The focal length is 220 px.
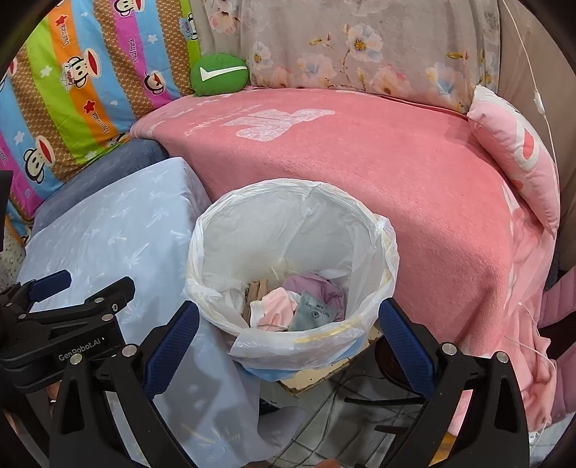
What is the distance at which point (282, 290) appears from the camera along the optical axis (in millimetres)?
379

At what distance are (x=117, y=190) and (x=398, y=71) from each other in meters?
0.984

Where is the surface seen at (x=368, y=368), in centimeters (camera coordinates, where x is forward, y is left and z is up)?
(78.4, -33.1, -52.7)

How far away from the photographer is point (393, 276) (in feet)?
0.644

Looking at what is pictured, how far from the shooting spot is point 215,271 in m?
0.315

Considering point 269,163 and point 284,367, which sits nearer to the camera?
point 284,367

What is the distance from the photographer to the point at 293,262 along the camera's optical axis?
1.413 feet

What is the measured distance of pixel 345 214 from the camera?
0.312 metres

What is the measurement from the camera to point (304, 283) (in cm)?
41.4

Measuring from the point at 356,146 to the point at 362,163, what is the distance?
0.068 m

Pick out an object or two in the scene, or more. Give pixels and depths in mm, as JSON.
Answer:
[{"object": "pink blanket", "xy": [396, 162], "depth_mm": 320}, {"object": "grey-green sachet", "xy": [313, 313], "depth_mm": 367}, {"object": "white-lined bin", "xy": [230, 230], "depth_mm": 331}]

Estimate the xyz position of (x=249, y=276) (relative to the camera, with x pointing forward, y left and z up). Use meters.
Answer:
(0.409, 0.074, -0.063)

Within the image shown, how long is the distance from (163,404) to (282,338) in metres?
0.133

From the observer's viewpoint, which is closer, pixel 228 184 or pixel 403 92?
pixel 228 184

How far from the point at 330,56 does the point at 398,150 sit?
0.697 metres

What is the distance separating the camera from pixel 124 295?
0.116 meters

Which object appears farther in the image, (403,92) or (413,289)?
(403,92)

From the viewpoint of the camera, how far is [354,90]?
2.504 feet
